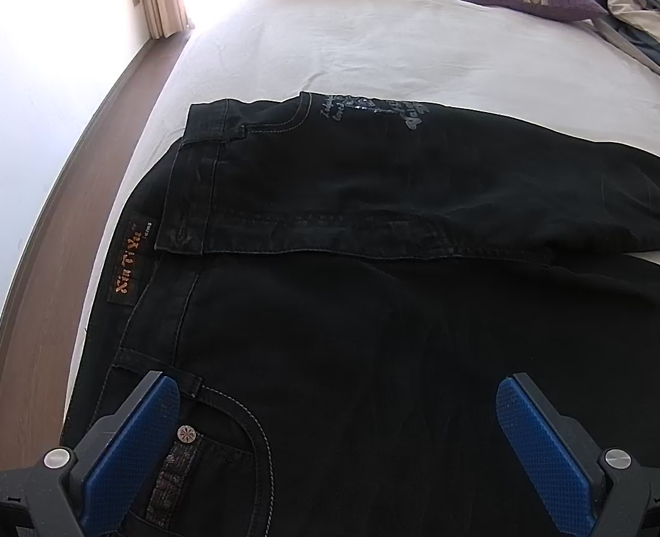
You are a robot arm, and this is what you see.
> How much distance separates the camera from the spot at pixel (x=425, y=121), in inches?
12.7 in or so.
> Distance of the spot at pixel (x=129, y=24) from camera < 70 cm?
no
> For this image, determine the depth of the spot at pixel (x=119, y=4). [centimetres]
Roughly 139.3 cm from the viewpoint.
